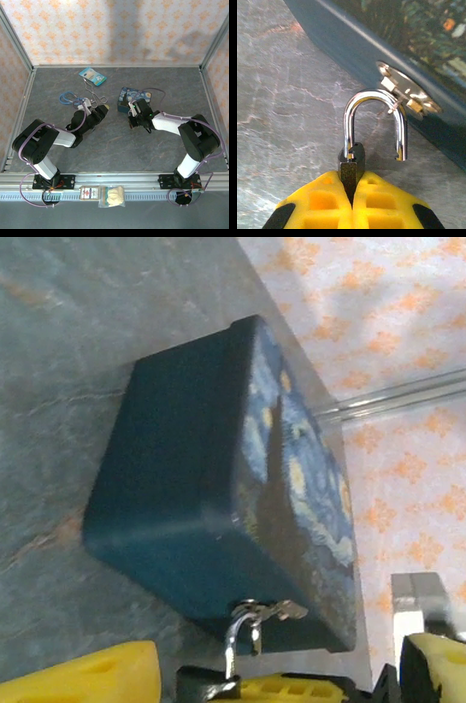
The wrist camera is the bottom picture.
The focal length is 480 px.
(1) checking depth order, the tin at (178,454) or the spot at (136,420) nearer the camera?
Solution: tin at (178,454)
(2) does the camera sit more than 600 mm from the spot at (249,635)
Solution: No.
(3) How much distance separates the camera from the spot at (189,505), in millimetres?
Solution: 180
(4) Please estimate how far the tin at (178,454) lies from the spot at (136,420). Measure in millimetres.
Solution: 42
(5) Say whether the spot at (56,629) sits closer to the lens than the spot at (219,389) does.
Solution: Yes.
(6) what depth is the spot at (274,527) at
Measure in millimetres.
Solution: 201
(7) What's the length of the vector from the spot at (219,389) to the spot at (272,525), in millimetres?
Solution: 65
